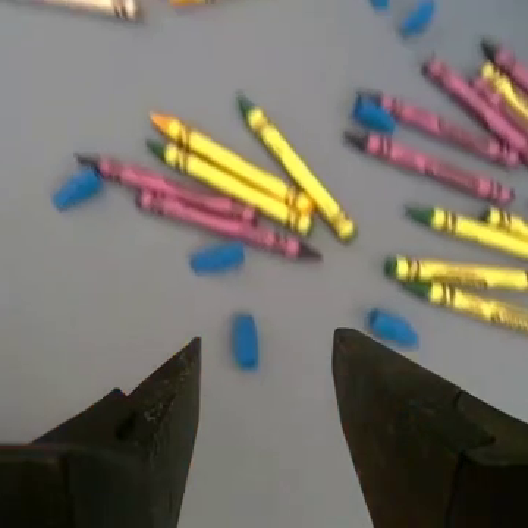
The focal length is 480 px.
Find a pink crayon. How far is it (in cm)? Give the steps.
Pixel: (376, 144)
Edges: (347, 133), (511, 200)
Size in pixels = sqrt((511 - 347)^2 + (200 - 133)^2) = 177 px
Real size: about 9.0 cm
Depth = focal length * real size / size in pixels = 480 * 9.0 / 177 = 24.4 cm
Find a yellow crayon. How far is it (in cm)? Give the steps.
Pixel: (176, 131)
Edges: (149, 116), (313, 208)
Size in pixels = sqrt((313 - 149)^2 + (208 - 116)^2) = 188 px
Real size: about 9.3 cm
Depth = focal length * real size / size in pixels = 480 * 9.3 / 188 = 23.7 cm
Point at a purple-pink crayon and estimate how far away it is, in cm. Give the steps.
Pixel: (157, 204)
Edges: (138, 196), (320, 257)
Size in pixels = sqrt((320 - 138)^2 + (257 - 196)^2) = 192 px
Real size: about 9.2 cm
Depth = focal length * real size / size in pixels = 480 * 9.2 / 192 = 23.0 cm
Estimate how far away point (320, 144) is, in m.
0.25
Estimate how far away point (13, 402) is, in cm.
20.4
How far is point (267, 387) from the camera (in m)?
0.21
